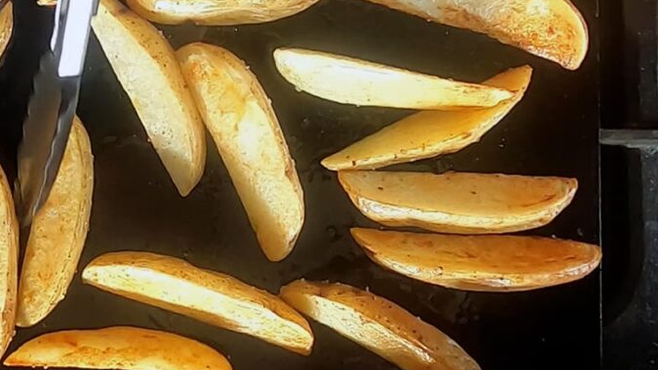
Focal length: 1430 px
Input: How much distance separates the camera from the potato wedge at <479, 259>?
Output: Roughly 541 millimetres
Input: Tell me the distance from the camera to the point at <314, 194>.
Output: Roughly 563 millimetres
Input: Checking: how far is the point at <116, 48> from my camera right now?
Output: Roughly 543 millimetres
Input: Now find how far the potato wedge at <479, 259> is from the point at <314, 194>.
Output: Roughly 68 millimetres
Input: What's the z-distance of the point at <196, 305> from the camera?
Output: Roughly 541 millimetres
